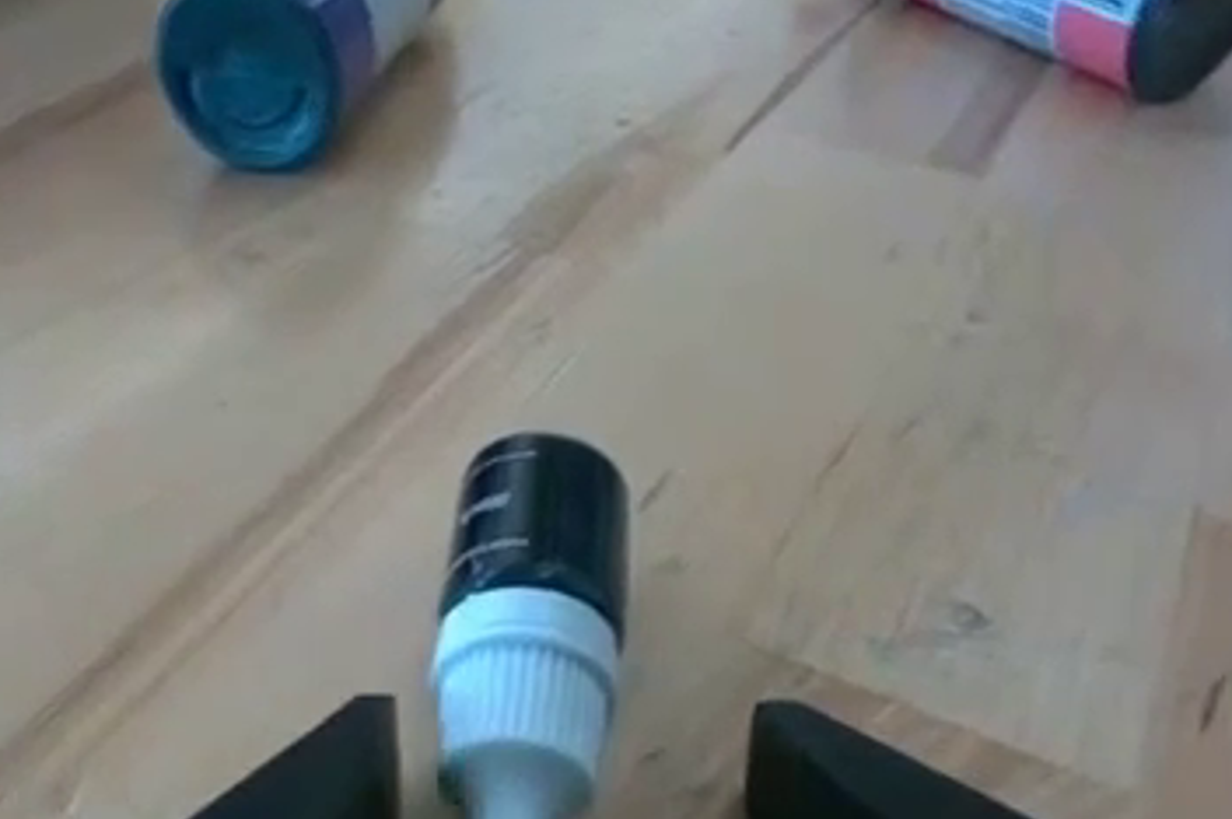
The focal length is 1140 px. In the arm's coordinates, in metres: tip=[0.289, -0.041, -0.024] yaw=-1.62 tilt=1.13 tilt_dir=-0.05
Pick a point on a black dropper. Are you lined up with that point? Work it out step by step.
Black dropper: at (533, 614)
Spot straight below the gripper: (578, 742)
Gap right in the picture ~ -0.004 m
Gap up in the picture ~ 0.007 m
Picture right, in the arm's axes = (cos(yaw), sin(yaw)) = (cos(-1.62), sin(-1.62)) = (-0.049, -0.999)
Picture up, in the arm's axes = (-sin(yaw), cos(yaw)) = (0.999, -0.049)
Move = gap right * picture right + gap up * picture up = -0.004 * (-0.049, -0.999) + 0.007 * (0.999, -0.049) = (0.007, 0.004) m
Target = tip + move = (0.289, -0.041) + (0.007, 0.004) = (0.296, -0.037) m
Length of the move = sqrt(0.007**2 + 0.004**2) = 0.008 m
Lined up (within 0.02 m)? 0.008 < 0.02, so yes
